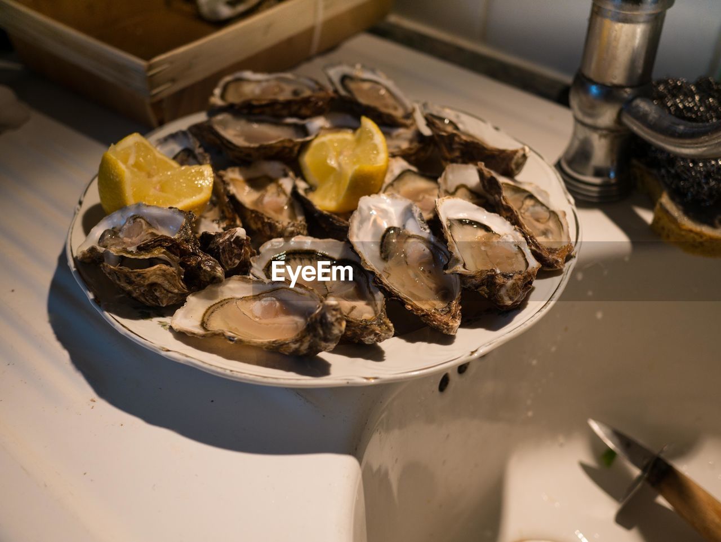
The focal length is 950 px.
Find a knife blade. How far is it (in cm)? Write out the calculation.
Pixel: (623, 444)
Edges: (588, 421), (664, 462)
Size in the image = √((664 − 588)² + (462 − 421)²) = 86 px
Physical size ≈ 5.7 cm
Distance from the camera = focal length × physical size ÷ size in the image = 950 × 5.7 ÷ 86 = 63.0 cm
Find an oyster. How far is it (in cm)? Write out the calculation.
Pixel: (262, 316)
Edges: (180, 307), (345, 325)
Size in the image = √((345 − 180)² + (325 − 307)²) = 166 px
Physical size ≈ 8.7 cm
Distance from the camera = focal length × physical size ÷ size in the image = 950 × 8.7 ÷ 166 = 49.8 cm
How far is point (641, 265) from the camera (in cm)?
63.9
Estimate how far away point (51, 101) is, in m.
0.77
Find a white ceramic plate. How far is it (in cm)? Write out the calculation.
Pixel: (344, 357)
Edges: (106, 317), (560, 292)
Size in the image = √((560 − 106)² + (317 − 292)²) = 455 px
Physical size ≈ 24.1 cm
Distance from the camera = focal length × physical size ÷ size in the image = 950 × 24.1 ÷ 455 = 50.3 cm
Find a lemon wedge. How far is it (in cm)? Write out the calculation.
Pixel: (151, 178)
Edges: (99, 168), (211, 190)
Size in the image = √((211 − 99)² + (190 − 168)²) = 114 px
Physical size ≈ 6.8 cm
Distance from the camera = focal length × physical size ÷ size in the image = 950 × 6.8 ÷ 114 = 56.7 cm
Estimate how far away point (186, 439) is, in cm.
50.3
